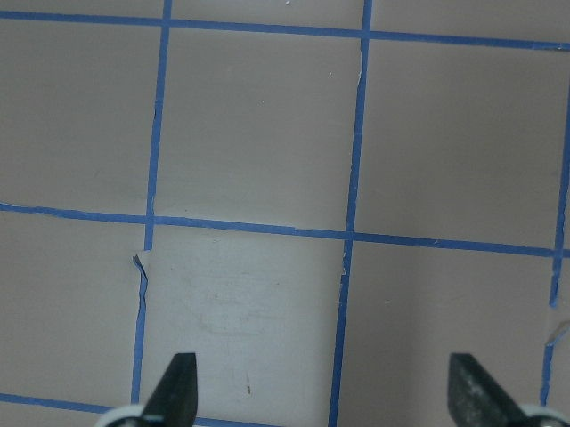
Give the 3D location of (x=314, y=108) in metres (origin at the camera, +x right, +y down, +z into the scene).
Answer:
(0.031, -0.123, 0.488)

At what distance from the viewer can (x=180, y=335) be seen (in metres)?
0.496

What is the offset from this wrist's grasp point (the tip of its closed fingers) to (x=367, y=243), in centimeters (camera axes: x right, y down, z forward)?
(8.0, -2.3, 32.4)

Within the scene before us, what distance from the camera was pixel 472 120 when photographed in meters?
0.479

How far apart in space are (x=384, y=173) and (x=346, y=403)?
0.905 feet

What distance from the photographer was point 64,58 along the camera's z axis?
1.652ft

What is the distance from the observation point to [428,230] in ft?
1.580

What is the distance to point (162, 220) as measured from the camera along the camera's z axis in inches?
19.58

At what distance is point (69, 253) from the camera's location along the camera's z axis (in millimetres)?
503

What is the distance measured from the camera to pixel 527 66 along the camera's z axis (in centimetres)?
47.7

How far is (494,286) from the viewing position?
0.478 meters

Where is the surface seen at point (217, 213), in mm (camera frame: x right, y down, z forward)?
(-85, 1, 494)

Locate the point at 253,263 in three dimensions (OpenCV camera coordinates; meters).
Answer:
(-0.042, 0.061, 0.492)

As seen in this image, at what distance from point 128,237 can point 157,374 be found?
6.67 inches

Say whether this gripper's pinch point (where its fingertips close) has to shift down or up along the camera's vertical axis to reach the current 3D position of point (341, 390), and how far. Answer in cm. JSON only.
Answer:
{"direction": "down", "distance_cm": 15.2}

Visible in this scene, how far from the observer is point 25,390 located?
0.506 meters

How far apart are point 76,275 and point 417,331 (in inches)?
16.35

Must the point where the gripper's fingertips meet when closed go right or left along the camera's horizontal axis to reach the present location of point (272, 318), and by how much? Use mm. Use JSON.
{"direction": "left", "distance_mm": 32}

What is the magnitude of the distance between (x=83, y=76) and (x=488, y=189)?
503mm

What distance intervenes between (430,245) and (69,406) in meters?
0.481

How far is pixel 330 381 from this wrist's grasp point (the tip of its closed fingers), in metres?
0.358

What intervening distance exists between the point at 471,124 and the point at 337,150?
158 mm
